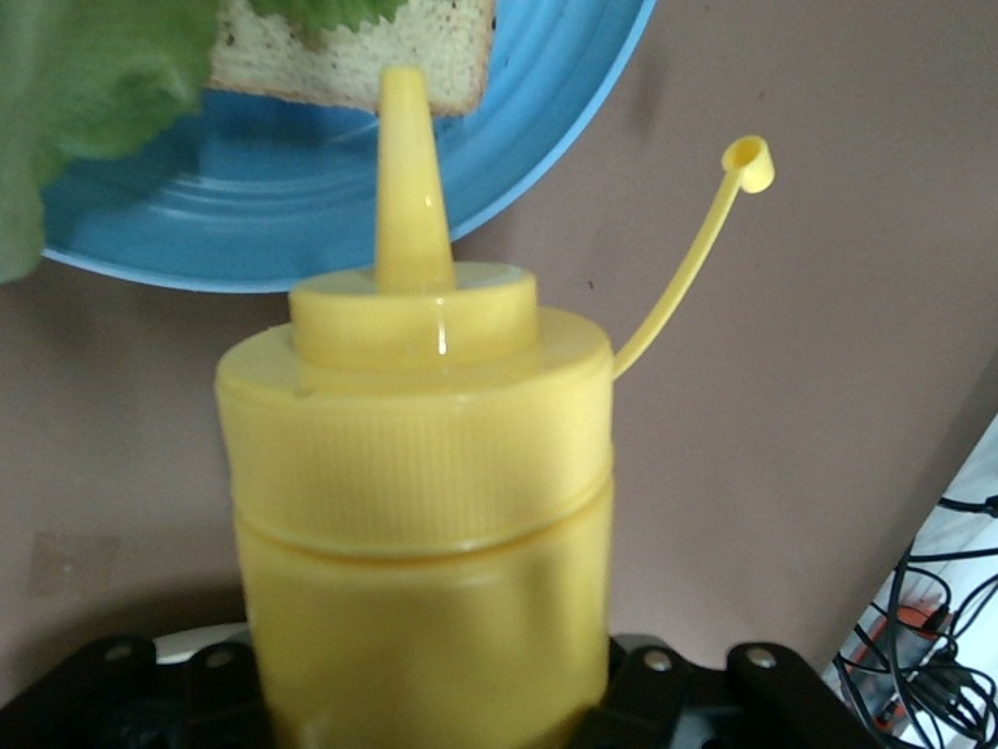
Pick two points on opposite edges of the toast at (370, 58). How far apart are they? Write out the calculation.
Real size: about 6.4 cm
Endpoints: (212, 58), (488, 58)
Apparent size = 488 - 212 = 276 px
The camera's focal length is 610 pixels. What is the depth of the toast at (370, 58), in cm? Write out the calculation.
Depth = focal length * real size / apparent size = 610 * 6.4 / 276 = 14.1 cm
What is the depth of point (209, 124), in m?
0.152
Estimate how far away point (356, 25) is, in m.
0.138
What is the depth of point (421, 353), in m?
0.068
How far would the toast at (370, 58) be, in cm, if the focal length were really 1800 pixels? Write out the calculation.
Depth = focal length * real size / apparent size = 1800 * 6.4 / 276 = 41.7 cm
